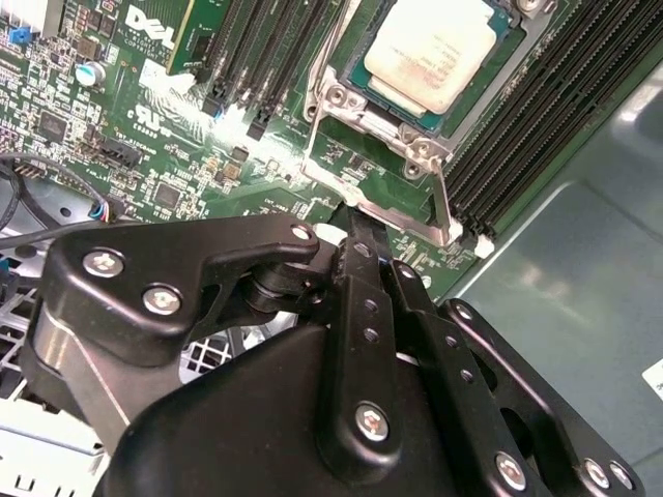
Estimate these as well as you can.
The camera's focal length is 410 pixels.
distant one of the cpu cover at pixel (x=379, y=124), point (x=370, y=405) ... The cpu cover at pixel (x=379, y=124).
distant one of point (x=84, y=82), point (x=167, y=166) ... Point (x=167, y=166).
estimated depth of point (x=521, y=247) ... 206 mm.
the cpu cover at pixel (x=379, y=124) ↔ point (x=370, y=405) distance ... 143 mm.
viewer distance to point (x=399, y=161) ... 199 mm.
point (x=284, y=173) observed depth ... 202 mm.
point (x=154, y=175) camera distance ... 202 mm.
